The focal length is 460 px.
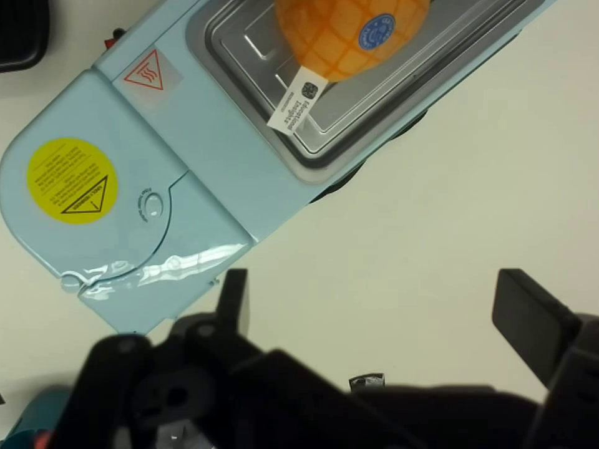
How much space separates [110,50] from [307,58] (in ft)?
0.464

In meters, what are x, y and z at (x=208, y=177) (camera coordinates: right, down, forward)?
(-0.069, -0.036, 0.344)

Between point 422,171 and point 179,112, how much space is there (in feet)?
1.134

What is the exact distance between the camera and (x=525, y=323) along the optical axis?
142 mm

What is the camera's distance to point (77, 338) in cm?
59.5

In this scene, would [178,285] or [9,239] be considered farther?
[9,239]

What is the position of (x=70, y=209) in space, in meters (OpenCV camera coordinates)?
(-0.171, -0.011, 0.335)

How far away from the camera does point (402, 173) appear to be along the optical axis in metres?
0.574

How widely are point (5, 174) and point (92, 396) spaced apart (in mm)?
299

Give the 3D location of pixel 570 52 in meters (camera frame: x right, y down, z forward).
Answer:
(0.318, -0.202, 0.553)

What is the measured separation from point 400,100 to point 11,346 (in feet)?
1.882

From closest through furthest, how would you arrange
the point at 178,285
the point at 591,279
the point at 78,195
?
the point at 78,195 < the point at 178,285 < the point at 591,279

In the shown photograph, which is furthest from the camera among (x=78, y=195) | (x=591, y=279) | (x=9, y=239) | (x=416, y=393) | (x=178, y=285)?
(x=591, y=279)

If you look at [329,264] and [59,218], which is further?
[329,264]

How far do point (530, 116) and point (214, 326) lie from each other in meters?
0.568

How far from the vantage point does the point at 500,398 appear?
0.096 m

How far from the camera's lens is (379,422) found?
7.7 cm

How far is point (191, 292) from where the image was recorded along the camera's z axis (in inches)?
14.48

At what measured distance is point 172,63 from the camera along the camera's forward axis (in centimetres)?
31.8

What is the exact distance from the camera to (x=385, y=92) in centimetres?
34.7

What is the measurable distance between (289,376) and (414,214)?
0.526 m

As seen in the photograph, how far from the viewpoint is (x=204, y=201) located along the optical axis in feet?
1.133

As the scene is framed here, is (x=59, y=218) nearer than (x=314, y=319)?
Yes
